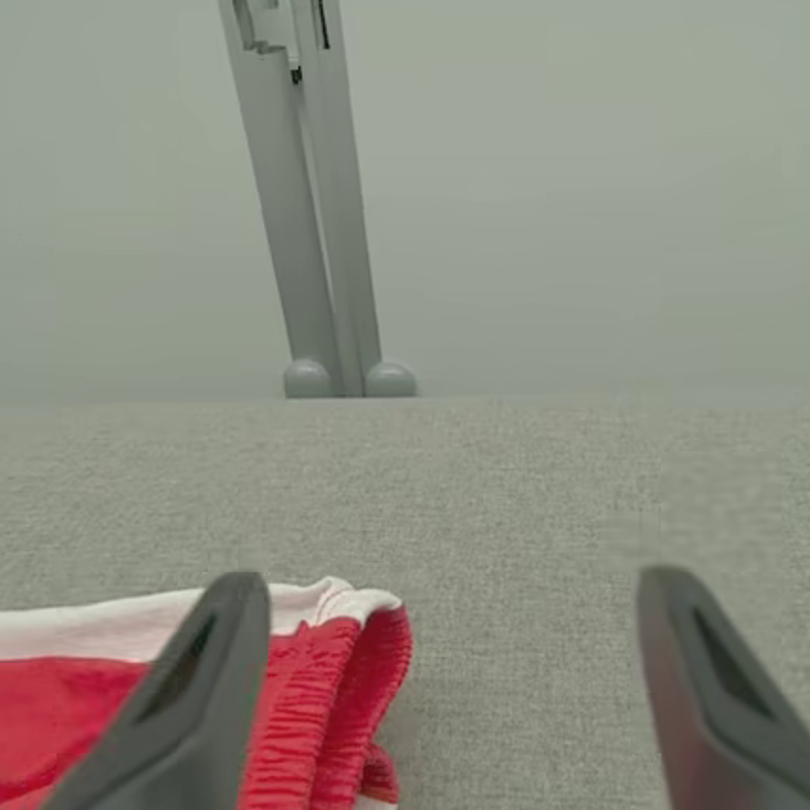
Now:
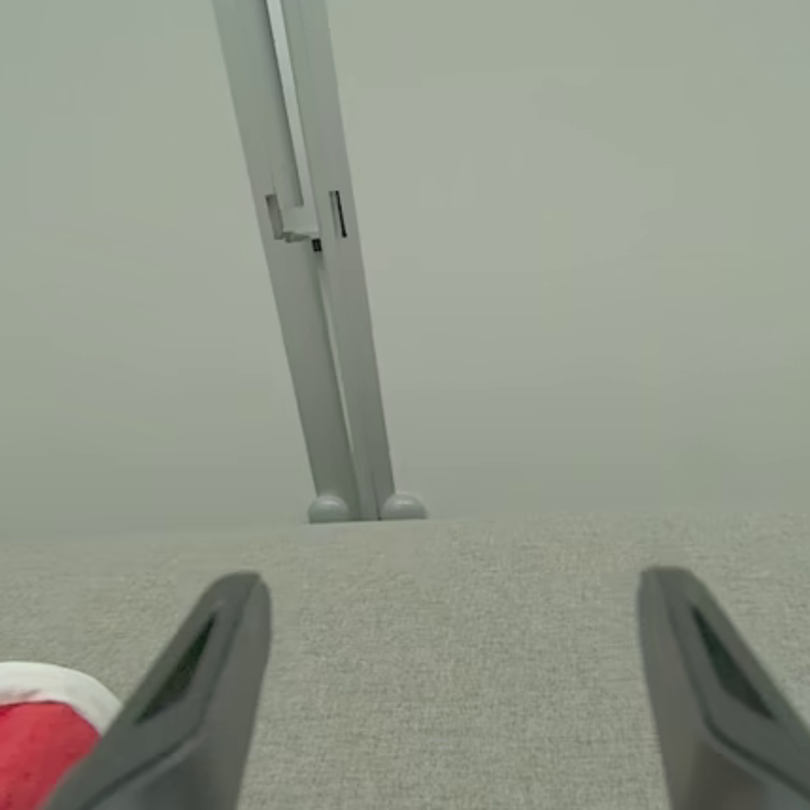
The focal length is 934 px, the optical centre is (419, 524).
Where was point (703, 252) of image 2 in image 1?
[752, 83]
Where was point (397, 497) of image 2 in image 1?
[384, 365]
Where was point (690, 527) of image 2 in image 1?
[740, 420]
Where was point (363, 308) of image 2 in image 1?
[347, 141]
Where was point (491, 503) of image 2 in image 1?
[488, 374]
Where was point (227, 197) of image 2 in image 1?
out of view
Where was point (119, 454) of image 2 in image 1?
[67, 307]
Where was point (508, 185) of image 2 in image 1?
out of view
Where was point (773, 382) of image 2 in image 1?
out of view
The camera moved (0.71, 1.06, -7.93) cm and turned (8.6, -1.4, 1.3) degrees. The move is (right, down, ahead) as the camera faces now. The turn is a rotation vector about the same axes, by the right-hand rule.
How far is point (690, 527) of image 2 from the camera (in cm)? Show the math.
Same point in image 1: (740, 420)
Lens distortion: small
Corrected for the turn = (740, 420) rotated by (-8.6, 1.4, -1.3) degrees = (763, 553)
Parallax in x = 763 - 690 = 73 px
Pixels from centre = 763 - 419 = 344 px
Depth = (focal length * move right - pixels from centre * move ahead) / parallax = (934 * 0.71 - 344 * (-7.93)) / 73 = (663.14 - (-2727.92)) / 73 = 3391.06 / 73 = 46.5 cm
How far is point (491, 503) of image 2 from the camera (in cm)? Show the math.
Same point in image 1: (488, 374)
Lens distortion: small
Corrected for the turn = (488, 374) rotated by (-8.6, 1.4, -1.3) degrees = (508, 514)
Parallax in x = 508 - 491 = 17 px
Pixels from centre = 508 - 419 = 89 px
Depth = (focal length * move right - pixels from centre * move ahead) / parallax = (934 * 0.71 - 89 * (-7.93)) / 17 = (663.14 - (-705.77)) / 17 = 1368.91 / 17 = 80.5 cm
